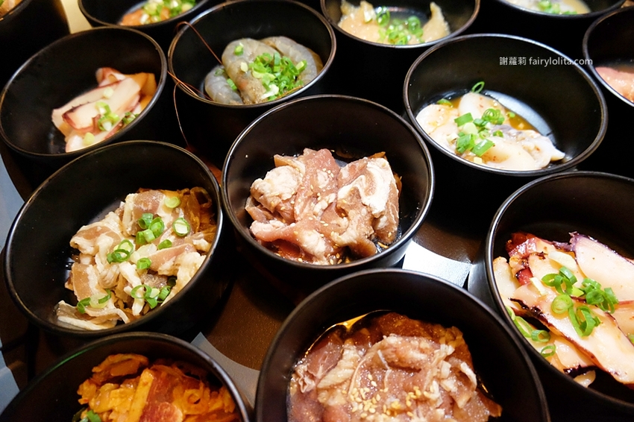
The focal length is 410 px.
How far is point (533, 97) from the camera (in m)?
0.267
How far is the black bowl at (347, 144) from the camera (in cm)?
27.7
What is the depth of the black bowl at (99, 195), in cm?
27.0
